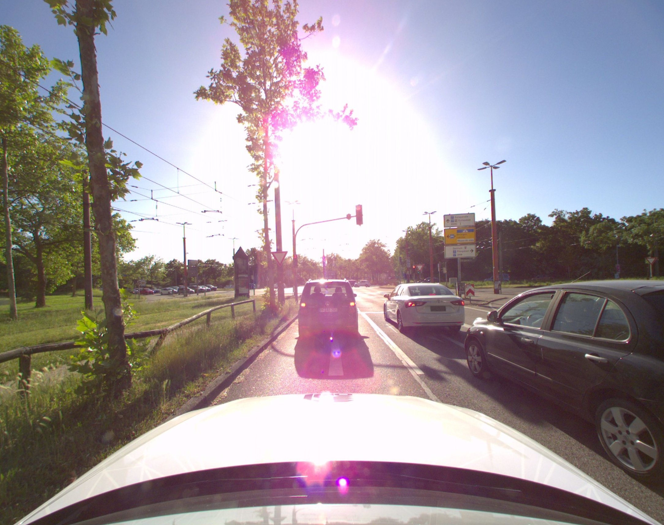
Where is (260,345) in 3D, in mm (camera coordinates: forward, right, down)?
(6476, -1602, 1841)

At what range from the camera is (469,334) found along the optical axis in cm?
506

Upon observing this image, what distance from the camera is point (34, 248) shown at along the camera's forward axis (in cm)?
2797

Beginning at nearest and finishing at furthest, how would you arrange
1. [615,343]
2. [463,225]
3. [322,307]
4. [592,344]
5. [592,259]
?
1. [615,343]
2. [592,344]
3. [322,307]
4. [463,225]
5. [592,259]

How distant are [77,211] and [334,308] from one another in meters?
25.9

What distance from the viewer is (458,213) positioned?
2289 cm

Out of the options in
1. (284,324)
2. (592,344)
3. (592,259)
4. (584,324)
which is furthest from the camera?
(592,259)

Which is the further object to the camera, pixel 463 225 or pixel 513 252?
pixel 513 252

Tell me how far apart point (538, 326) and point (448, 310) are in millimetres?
4860

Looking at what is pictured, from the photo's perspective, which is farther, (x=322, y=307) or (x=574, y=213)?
(x=574, y=213)

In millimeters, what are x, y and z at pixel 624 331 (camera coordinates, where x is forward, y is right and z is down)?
(2525, 2440, 571)

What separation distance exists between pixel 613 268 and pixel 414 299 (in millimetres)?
69754

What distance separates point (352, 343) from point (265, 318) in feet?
14.2

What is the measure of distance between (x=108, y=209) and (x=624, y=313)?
5496 mm

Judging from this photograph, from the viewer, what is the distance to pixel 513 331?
377 cm

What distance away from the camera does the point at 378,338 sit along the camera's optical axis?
797cm

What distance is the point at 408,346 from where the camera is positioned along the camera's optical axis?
7.17 metres

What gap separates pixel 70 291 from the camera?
5119 cm

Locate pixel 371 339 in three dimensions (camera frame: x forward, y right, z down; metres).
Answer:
(7.76, 1.01, 2.01)

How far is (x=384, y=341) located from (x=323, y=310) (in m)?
1.81

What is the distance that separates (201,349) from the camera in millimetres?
5590

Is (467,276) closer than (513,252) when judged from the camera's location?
No

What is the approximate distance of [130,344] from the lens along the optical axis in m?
3.76
